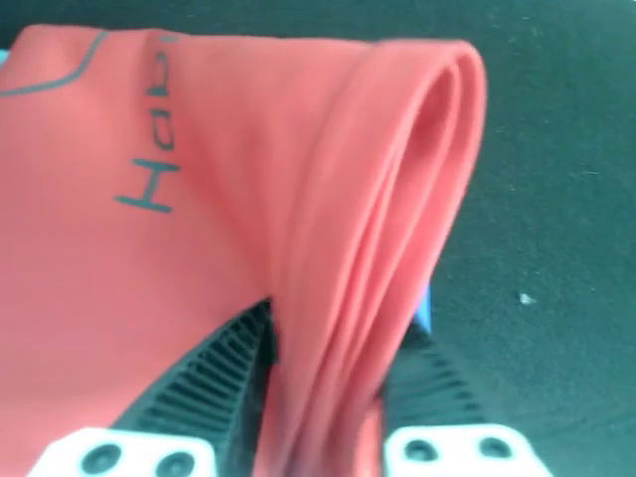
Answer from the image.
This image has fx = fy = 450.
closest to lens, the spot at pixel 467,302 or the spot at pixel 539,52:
The spot at pixel 467,302
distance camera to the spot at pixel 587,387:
274 millimeters
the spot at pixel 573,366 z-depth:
274 millimeters
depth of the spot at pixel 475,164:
274 millimeters
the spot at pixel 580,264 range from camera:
287 millimeters
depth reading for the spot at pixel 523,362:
263 millimeters
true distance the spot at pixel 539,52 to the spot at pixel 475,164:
102 millimeters
